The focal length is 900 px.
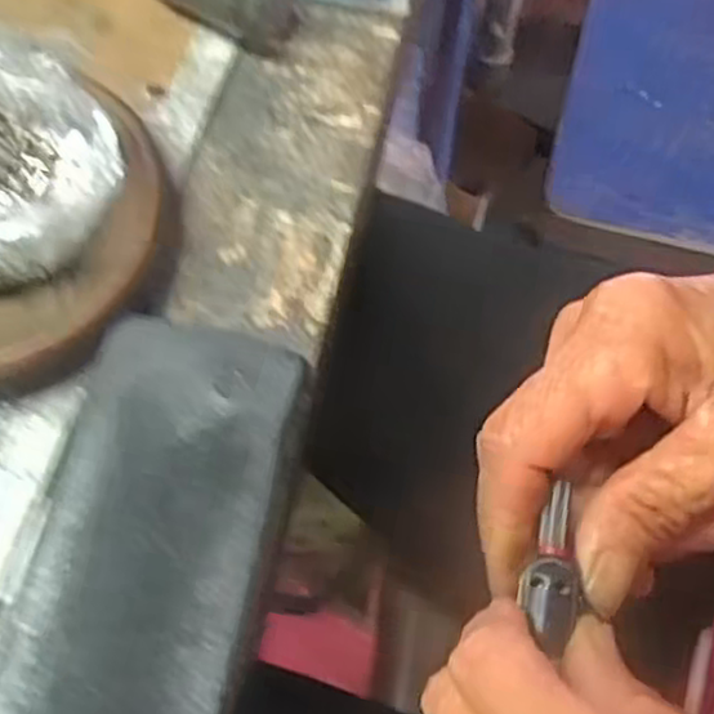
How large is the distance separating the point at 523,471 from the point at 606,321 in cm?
3.9

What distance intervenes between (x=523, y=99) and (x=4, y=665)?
968mm

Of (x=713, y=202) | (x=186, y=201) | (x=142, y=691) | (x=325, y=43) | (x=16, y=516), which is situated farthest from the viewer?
(x=713, y=202)

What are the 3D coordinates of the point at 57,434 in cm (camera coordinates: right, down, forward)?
(-8.6, 2.2, 25.2)

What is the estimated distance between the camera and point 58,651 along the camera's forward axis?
0.701 ft

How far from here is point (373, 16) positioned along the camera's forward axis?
0.332 m

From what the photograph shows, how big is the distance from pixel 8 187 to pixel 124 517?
11.6 centimetres

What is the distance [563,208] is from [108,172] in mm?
751

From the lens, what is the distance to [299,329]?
10.78 inches

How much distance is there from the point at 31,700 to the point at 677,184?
90.1 centimetres

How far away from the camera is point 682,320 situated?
0.685 ft

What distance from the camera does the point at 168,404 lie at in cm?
24.8

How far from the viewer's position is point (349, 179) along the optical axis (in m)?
0.302

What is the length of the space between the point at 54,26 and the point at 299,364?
0.163 metres

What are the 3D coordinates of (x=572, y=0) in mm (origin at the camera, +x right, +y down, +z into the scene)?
(275, -455, 1237)

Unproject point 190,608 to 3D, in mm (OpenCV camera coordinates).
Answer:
(-43, 64, 221)

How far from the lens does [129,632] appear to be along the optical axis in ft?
0.713

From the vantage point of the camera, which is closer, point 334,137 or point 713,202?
point 334,137

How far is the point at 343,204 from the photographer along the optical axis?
0.297 meters

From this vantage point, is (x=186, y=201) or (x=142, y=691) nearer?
(x=142, y=691)

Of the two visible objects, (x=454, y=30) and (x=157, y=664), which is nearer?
(x=157, y=664)

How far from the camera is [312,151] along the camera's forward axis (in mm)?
307

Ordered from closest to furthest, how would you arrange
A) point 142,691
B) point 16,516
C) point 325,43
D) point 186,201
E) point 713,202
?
1. point 142,691
2. point 16,516
3. point 186,201
4. point 325,43
5. point 713,202
